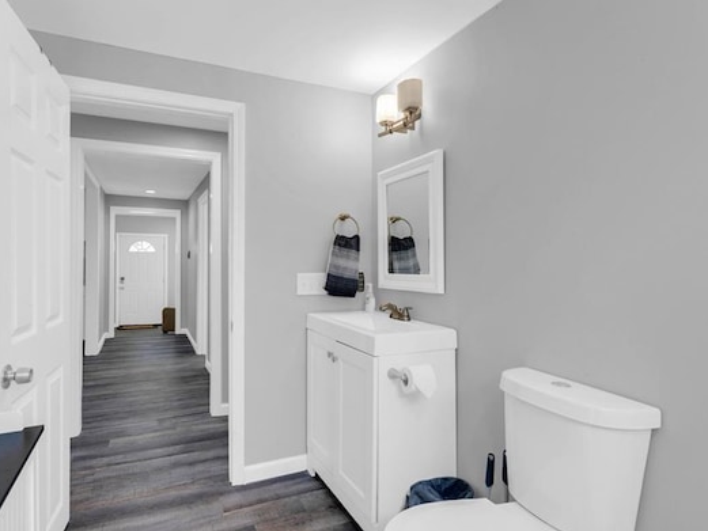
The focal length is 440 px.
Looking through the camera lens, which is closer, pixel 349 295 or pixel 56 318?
pixel 56 318

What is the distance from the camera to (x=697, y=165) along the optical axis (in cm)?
114

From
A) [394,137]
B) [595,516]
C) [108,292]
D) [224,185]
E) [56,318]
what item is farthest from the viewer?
[108,292]

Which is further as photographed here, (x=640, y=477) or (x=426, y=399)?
(x=426, y=399)

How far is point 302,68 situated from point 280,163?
519mm

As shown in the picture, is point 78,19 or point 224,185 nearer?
point 78,19

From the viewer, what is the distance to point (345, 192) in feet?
8.69

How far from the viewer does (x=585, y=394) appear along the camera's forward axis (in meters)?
1.32

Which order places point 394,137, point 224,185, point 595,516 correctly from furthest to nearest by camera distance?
point 224,185 > point 394,137 > point 595,516

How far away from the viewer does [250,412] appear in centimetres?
242

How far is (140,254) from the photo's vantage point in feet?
27.3

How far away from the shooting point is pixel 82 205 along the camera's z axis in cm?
308

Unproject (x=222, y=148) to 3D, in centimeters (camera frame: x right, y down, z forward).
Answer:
(-106, -94, 351)

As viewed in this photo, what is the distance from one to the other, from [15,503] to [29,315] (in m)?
0.68

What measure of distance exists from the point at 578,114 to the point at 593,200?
29cm

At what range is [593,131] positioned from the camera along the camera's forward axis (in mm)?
1410

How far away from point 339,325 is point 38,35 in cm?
192

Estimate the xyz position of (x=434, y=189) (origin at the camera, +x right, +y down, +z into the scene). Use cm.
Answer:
(38, -36, 211)

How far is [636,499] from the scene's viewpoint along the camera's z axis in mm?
1242

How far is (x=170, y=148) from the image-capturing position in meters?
3.27

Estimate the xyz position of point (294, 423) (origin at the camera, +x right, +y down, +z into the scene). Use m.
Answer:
(-0.34, 0.90, 2.53)

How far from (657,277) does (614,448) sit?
47 centimetres

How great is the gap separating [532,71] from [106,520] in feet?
8.73
